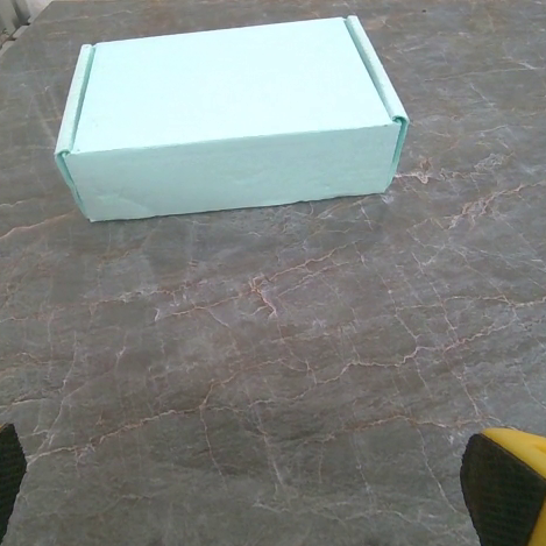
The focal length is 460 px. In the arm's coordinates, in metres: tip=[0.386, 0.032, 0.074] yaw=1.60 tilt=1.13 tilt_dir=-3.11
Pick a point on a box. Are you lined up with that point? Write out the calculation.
Box: at (283, 113)
Going straight down, the gripper lands at: (250, 519)
Offset right in the picture ≈ 0.019 m
Offset up in the picture ≈ 0.155 m
Picture right, in the arm's axes = (cos(yaw), sin(yaw)) = (cos(1.60), sin(1.60)) = (-0.029, 1.000)
Picture up, in the arm's axes = (-sin(yaw), cos(yaw)) = (-1.000, -0.029)
Move = offset right · picture right + offset up · picture up = 0.019 · (-0.029, 1.000) + 0.155 · (-1.000, -0.029) = (-0.156, 0.015) m
Target = tip + move = (0.386, 0.032) + (-0.156, 0.015) = (0.230, 0.047) m
Length of the move = √((-0.156)² + 0.015²) = 0.157 m
Lined up (within 0.02 m)? 0.157 ≥ 0.02, so no
